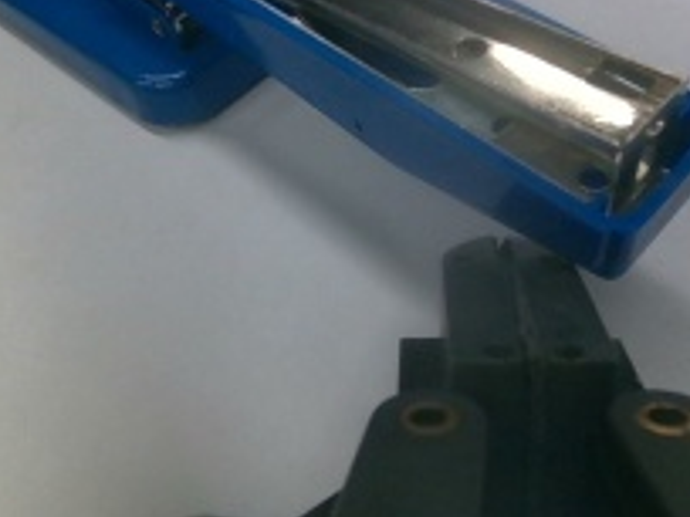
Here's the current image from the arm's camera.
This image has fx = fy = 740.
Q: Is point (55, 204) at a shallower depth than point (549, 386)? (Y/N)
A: N
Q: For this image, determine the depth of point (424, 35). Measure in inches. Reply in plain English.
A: Its depth is about 3.8in.
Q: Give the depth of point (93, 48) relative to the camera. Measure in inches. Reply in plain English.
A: It's about 5.6in away.
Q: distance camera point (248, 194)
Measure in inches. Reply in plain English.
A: That's 5.2in.
